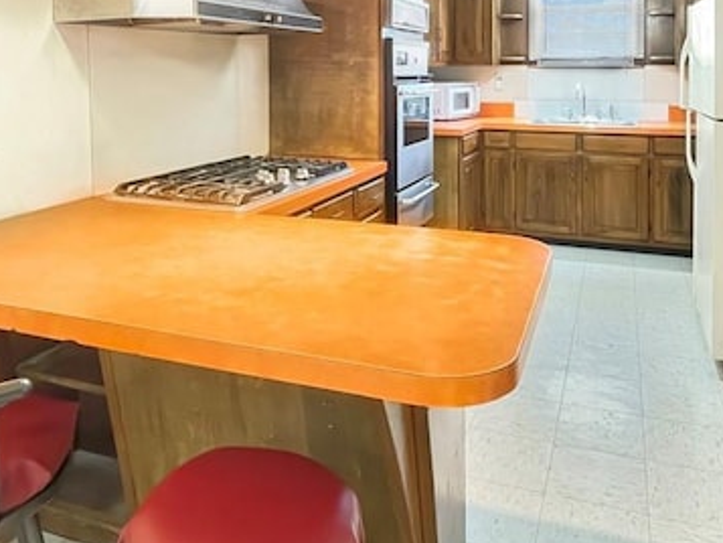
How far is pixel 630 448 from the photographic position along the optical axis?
2.74 meters

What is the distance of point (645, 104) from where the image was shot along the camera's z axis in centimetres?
588

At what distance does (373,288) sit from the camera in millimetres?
1458

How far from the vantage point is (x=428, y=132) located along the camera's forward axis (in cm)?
426

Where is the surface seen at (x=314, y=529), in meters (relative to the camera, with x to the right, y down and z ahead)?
(-0.07, 0.40, 1.23)

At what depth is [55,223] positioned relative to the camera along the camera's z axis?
2144mm

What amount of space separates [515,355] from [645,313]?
11.0 ft

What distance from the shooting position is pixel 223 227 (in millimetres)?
2065

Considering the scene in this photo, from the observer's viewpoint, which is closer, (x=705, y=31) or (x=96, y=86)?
(x=96, y=86)

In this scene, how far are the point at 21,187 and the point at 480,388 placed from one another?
177cm

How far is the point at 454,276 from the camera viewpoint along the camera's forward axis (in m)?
1.53

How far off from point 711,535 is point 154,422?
1606 mm

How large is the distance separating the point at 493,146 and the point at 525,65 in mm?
938

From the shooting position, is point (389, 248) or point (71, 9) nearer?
point (389, 248)

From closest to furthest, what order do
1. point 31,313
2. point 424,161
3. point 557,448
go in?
point 31,313 < point 557,448 < point 424,161

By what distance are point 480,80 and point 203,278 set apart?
17.3 ft

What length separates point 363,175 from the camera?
3331mm

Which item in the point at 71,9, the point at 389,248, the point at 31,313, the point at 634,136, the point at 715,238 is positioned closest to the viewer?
the point at 31,313

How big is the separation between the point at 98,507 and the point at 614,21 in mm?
5372

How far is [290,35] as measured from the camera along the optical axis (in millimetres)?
3670

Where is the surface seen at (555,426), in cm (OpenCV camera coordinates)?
(74, 58, 292)

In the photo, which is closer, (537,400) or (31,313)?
(31,313)

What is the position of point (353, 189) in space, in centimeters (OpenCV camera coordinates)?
(-3, -37, 327)
